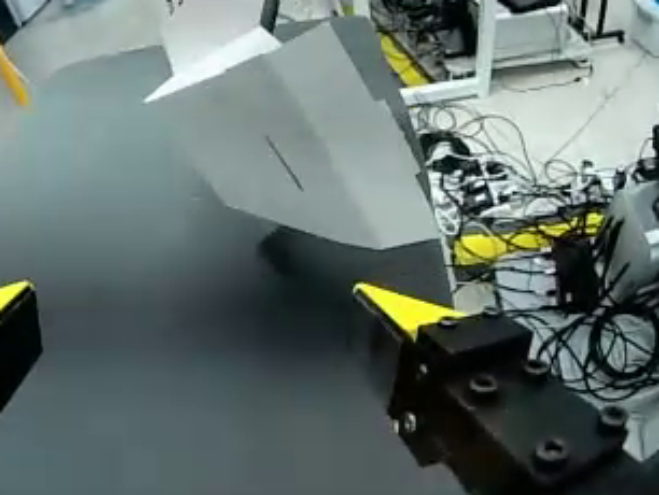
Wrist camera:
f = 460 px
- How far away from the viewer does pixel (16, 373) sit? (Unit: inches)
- Roughly 3.5 in from the viewpoint.
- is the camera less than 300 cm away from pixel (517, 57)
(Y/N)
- Y
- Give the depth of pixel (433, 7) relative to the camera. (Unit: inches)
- The depth is 79.5 in.
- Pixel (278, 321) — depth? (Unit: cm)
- Roughly 42.1 cm from the viewpoint.
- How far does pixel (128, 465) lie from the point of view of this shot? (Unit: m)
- 0.336 m, roughly.
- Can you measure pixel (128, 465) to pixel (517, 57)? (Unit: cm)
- Roughly 196.7 cm.
